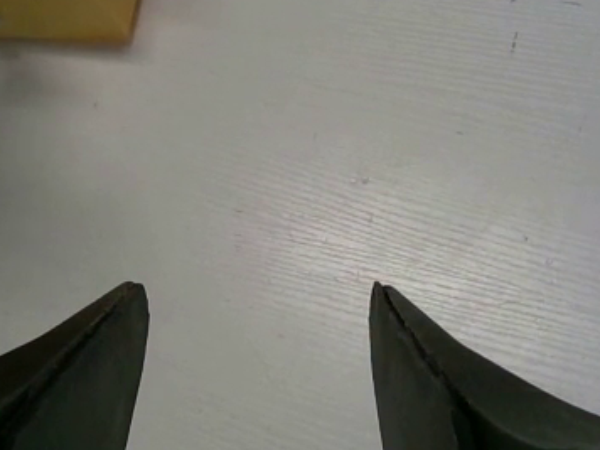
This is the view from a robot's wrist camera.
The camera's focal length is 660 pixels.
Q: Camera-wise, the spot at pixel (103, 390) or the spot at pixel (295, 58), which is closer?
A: spot at pixel (103, 390)
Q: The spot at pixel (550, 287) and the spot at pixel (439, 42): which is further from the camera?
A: spot at pixel (439, 42)
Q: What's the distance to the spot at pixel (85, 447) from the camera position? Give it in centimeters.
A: 10.3
